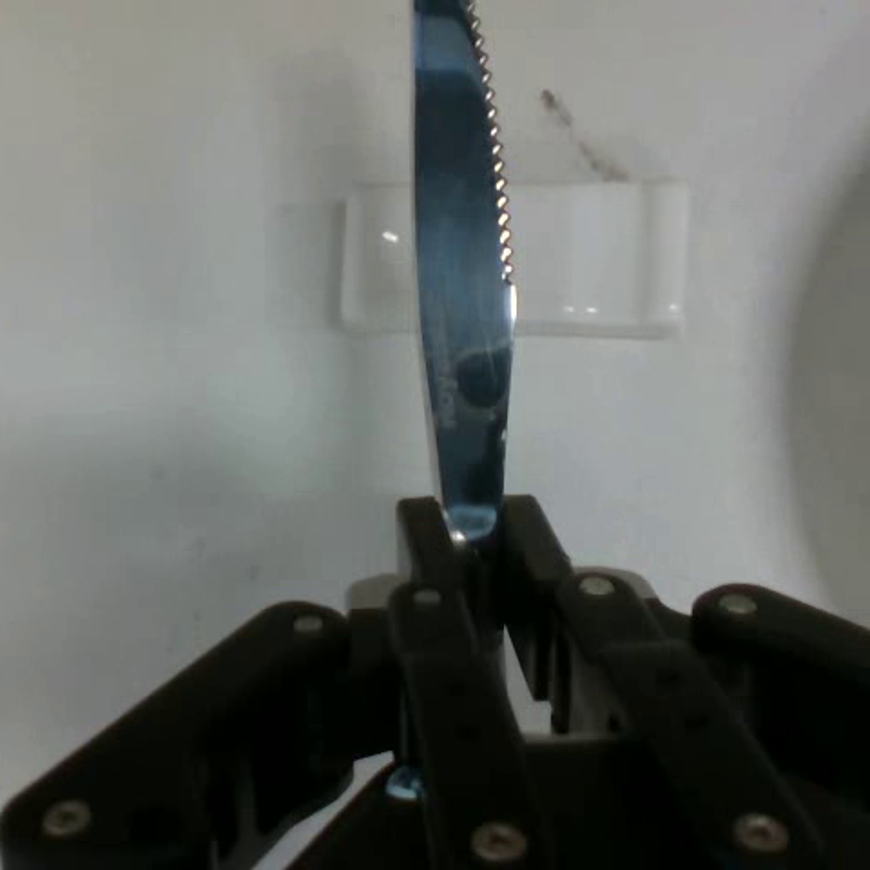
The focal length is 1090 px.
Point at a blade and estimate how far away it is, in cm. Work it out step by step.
Position in the image: (461, 200)
Endpoints: (417, 272), (509, 267)
Size in pixels = sqrt((509 - 417)**2 + (272 - 267)**2) = 92 px
Real size ~ 1.5 cm
Depth = focal length * real size / size in pixels = 1090 * 1.5 / 92 = 17.8 cm
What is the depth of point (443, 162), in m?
0.171
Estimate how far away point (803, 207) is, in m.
0.250
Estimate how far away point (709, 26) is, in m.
0.255
